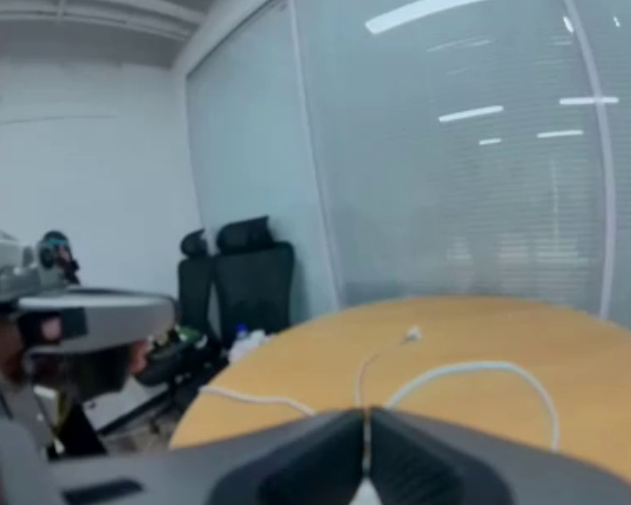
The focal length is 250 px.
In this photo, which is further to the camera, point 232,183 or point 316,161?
point 232,183

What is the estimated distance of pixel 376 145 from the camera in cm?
91.9

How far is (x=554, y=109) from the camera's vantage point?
50.7cm

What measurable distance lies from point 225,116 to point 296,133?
60.7 cm

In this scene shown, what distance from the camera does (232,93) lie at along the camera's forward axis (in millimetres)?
1398

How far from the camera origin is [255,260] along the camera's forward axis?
4.284 feet

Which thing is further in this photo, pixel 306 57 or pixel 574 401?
pixel 306 57

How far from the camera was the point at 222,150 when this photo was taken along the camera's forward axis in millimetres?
1536

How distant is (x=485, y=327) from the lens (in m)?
0.515

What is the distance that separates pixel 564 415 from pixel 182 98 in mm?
2502

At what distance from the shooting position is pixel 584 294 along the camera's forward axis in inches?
20.23

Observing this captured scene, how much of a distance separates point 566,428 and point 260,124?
155.7 cm

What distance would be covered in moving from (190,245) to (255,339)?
907mm

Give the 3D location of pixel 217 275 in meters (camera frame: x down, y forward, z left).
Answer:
(0.121, 1.394, 0.547)

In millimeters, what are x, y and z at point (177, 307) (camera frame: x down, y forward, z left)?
(37, 171, 99)

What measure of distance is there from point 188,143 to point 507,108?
194.9 centimetres

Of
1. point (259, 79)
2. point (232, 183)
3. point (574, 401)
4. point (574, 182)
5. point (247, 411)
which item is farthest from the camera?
point (232, 183)

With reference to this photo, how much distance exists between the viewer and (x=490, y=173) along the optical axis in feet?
2.222

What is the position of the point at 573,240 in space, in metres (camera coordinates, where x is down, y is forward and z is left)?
(-0.065, 0.531, -0.770)

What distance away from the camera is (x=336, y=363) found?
0.520m

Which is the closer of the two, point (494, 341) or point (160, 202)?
point (494, 341)

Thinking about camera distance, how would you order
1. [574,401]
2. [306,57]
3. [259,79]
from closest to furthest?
[574,401] → [306,57] → [259,79]

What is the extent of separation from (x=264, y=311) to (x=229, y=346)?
31.5cm
